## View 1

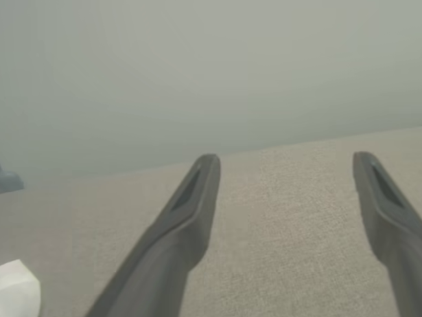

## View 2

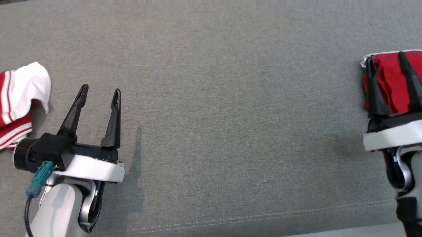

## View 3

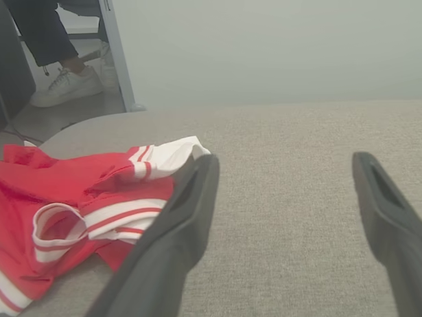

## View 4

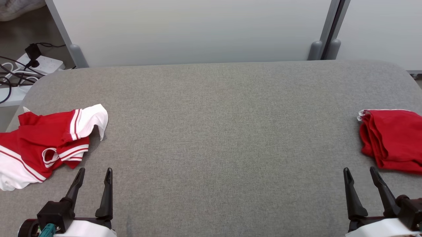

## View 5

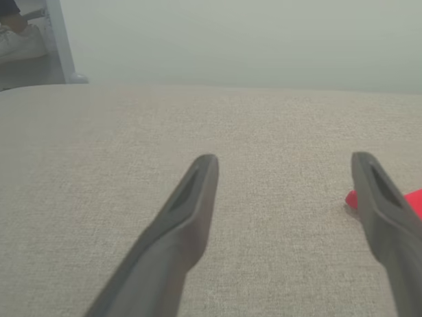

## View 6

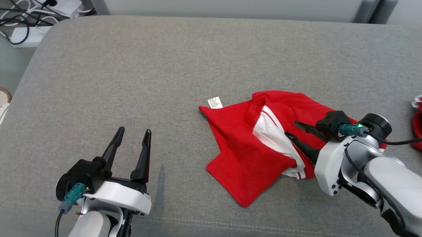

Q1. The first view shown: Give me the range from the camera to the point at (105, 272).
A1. I'd say 286 mm.

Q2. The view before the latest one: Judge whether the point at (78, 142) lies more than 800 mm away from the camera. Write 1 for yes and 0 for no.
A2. 0

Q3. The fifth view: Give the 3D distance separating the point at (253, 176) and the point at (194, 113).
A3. Roughly 139 mm in a straight line.

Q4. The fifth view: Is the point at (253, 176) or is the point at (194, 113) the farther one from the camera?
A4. Probably the point at (194, 113).

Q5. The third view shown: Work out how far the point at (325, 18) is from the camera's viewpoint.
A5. Roughly 724 mm from the viewpoint.

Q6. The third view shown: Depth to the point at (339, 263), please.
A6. That's 247 mm.

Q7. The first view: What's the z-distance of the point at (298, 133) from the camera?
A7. The point at (298, 133) sits about 761 mm away.

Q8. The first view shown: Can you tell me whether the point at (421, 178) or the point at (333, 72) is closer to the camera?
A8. It's the point at (421, 178).

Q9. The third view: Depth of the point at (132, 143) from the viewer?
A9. Depth: 462 mm.

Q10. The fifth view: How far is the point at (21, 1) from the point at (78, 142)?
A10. Looks like 1599 mm.

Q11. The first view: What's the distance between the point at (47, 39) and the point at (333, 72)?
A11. I get 546 mm.

